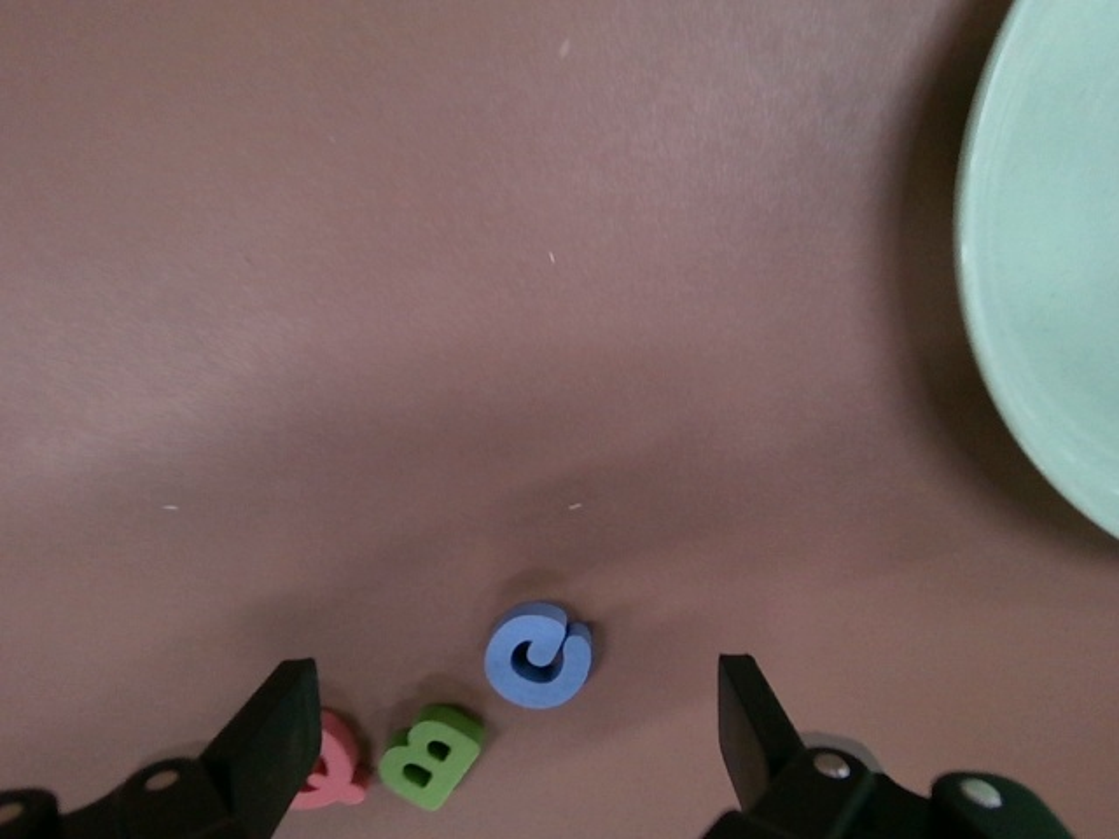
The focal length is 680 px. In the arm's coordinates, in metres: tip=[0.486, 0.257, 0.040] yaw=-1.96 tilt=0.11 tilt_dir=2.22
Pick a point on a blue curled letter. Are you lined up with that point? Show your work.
Blue curled letter: pixel (537, 656)
Spot straight below the gripper: (534, 587)
Error right in the picture ≈ 0.001 m
Error up in the picture ≈ -0.018 m
Picture right, in the arm's axes = (cos(yaw), sin(yaw)) = (cos(-1.96), sin(-1.96)) = (-0.379, -0.925)
Picture up, in the arm's axes = (-sin(yaw), cos(yaw)) = (0.925, -0.379)
Move = error right × picture right + error up × picture up = 0.001 × (-0.379, -0.925) + (-0.018) × (0.925, -0.379) = (-0.017, 0.006) m
New position = tip + move = (0.486, 0.257) + (-0.017, 0.006) = (0.469, 0.263) m
Length of the move = √((-0.017)² + 0.006²) = 0.018 m
Lined up (within 0.02 m)? 0.018 < 0.02, so yes
